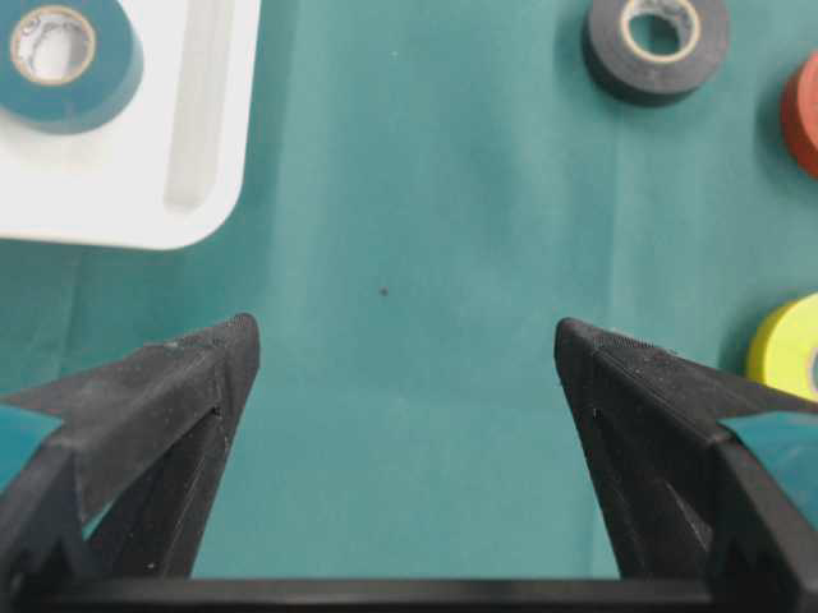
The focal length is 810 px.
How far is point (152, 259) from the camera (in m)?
0.37
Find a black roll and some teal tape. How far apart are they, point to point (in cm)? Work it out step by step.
Black roll: pixel (643, 77), depth: about 37.4 cm
Teal tape: pixel (83, 102), depth: about 35.9 cm
Gap in the image plane: about 25.3 cm
Depth gap = 37.4 - 35.9 = 1.5 cm
Distance = sqrt(gap in the image plane^2 + depth gap^2) = sqrt(25.3^2 + 1.5^2) = 25.3 cm
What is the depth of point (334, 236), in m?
0.38
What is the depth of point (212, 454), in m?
0.14
